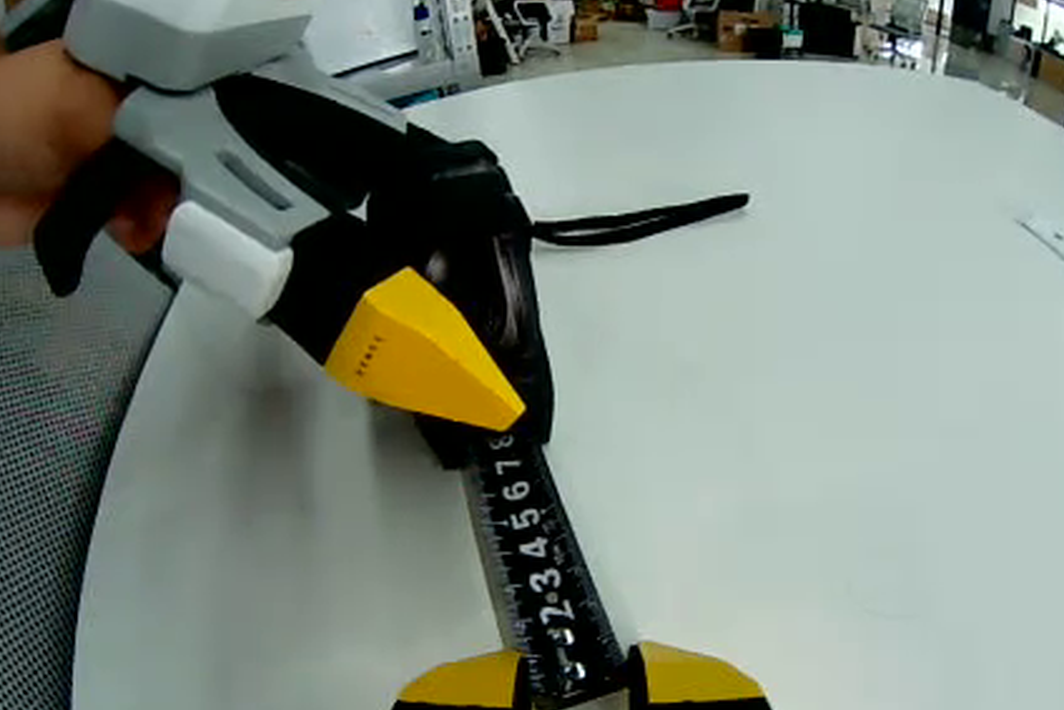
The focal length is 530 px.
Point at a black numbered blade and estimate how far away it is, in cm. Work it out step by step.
Pixel: (540, 583)
Edge pixels: (491, 587), (582, 551)
Size in pixels = sqrt((582 - 491)^2 + (587 - 551)^2) = 98 px
Real size: about 2.5 cm
Distance from the camera = focal length * real size / size in pixels = 530 * 2.5 / 98 = 13.5 cm
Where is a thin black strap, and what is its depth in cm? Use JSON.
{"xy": [608, 229], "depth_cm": 25.9}
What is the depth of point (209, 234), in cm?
9.4
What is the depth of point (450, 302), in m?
0.129
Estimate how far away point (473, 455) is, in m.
0.155
